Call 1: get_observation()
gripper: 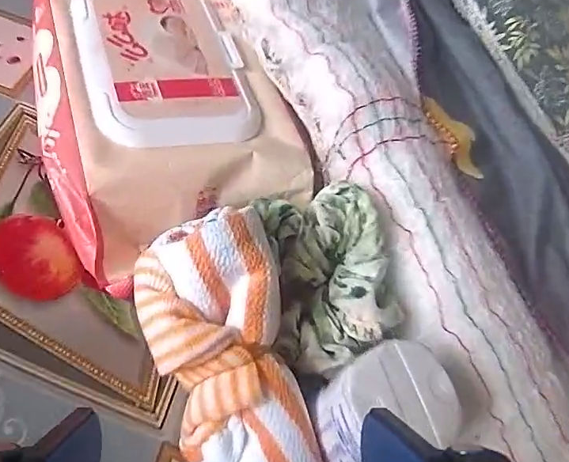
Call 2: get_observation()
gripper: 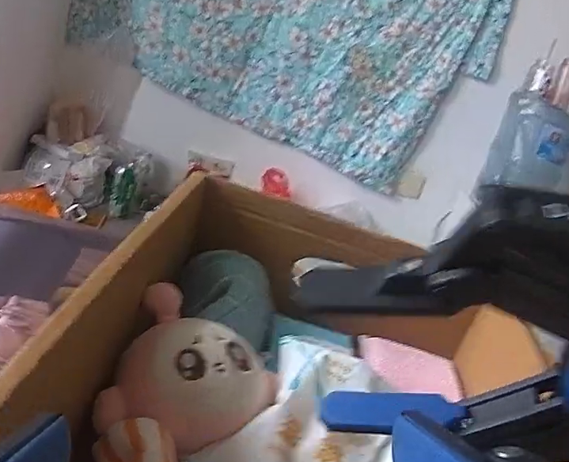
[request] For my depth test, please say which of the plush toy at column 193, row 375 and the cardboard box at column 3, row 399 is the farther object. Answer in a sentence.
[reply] Out of the plush toy at column 193, row 375 and the cardboard box at column 3, row 399, the one further from the camera is the plush toy.
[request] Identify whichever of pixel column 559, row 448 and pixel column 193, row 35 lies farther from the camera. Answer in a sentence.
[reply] From the camera's viewpoint, the farther of pixel column 559, row 448 and pixel column 193, row 35 is pixel column 193, row 35.
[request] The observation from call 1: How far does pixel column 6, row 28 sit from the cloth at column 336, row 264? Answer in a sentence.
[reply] In the real scene, the cloth at column 336, row 264 and pixel column 6, row 28 are separated by 24.9 cm, point to point.
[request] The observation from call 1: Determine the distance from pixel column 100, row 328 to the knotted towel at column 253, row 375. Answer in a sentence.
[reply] In the real scene, pixel column 100, row 328 and the knotted towel at column 253, row 375 are separated by 7.9 cm, point to point.
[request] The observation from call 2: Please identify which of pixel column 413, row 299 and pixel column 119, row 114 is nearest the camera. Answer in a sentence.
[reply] From the camera's viewpoint, the closer of pixel column 413, row 299 and pixel column 119, row 114 is pixel column 413, row 299.
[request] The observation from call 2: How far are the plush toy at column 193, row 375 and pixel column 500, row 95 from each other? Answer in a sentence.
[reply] Pixel column 500, row 95 lies at a distance from the plush toy at column 193, row 375 of about 187.2 cm.
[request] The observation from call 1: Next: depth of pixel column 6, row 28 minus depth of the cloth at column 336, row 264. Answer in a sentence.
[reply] The depth gap between the cloth at column 336, row 264 and the farther pixel column 6, row 28 is 7.4 cm.
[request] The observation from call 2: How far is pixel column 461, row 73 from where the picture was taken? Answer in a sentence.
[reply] The distance between the lens and pixel column 461, row 73 is 191.4 cm.
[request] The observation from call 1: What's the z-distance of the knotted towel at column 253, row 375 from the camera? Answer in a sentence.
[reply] The camera sees the knotted towel at column 253, row 375 at a depth of 20.3 cm.
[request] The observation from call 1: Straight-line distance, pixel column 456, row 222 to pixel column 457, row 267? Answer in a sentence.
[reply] The distance of pixel column 456, row 222 from pixel column 457, row 267 is about 2.3 cm.
